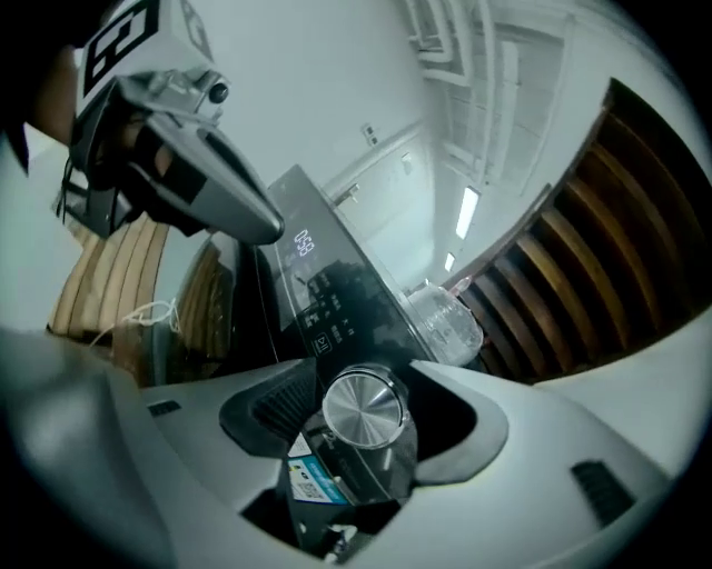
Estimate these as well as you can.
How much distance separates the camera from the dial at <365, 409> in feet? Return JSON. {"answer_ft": 0.3}
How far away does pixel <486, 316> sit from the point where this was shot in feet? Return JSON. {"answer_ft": 4.7}
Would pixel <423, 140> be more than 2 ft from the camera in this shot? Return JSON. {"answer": true}
